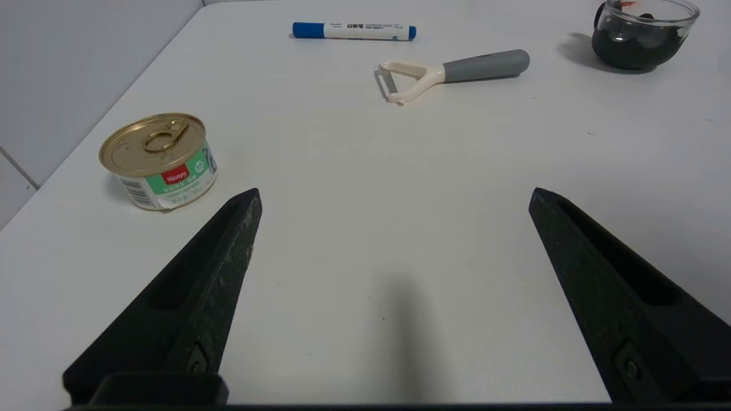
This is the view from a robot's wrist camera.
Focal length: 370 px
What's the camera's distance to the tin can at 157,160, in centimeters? Roughly 27.6 centimeters
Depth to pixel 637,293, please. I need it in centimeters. Roughly 8.8 centimeters
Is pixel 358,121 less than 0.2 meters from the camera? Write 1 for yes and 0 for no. 0
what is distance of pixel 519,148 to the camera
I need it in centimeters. Roughly 33.5 centimeters
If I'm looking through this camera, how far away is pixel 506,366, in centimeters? Roughly 20.5 centimeters
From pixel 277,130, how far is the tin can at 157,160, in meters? Roughly 0.125 meters
